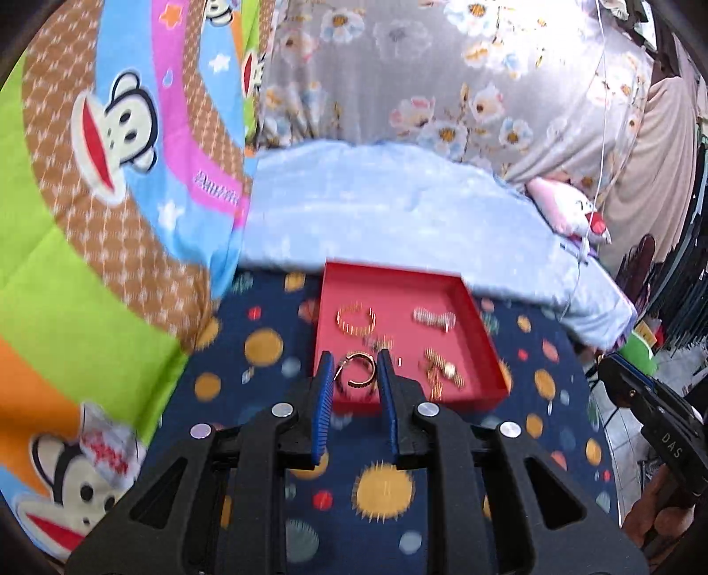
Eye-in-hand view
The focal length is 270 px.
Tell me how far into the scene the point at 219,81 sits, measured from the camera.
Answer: 48 centimetres
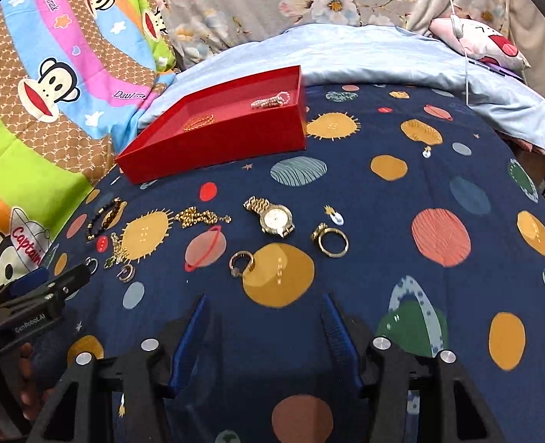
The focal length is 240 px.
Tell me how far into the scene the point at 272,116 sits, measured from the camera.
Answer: 21 centimetres
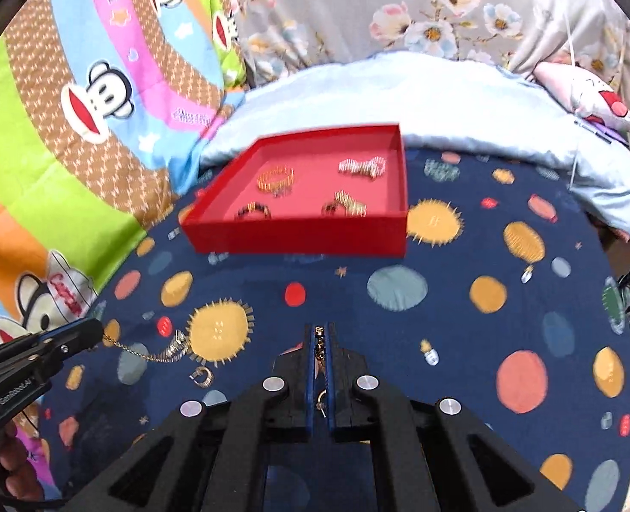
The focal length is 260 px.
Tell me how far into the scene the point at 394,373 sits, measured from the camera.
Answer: 17 centimetres
